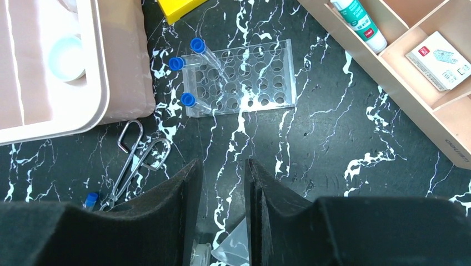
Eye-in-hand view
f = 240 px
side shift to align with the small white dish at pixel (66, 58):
22.9 centimetres to the left
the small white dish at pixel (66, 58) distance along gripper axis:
22.3 centimetres
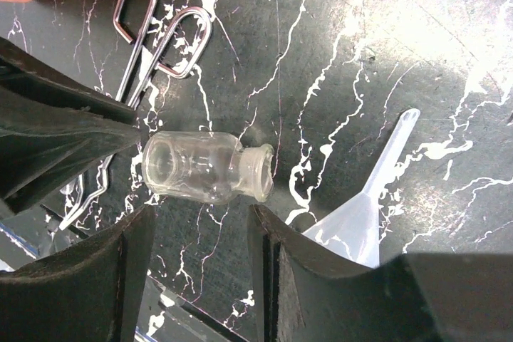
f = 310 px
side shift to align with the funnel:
9.0 centimetres to the right
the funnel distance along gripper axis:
1.2 centimetres
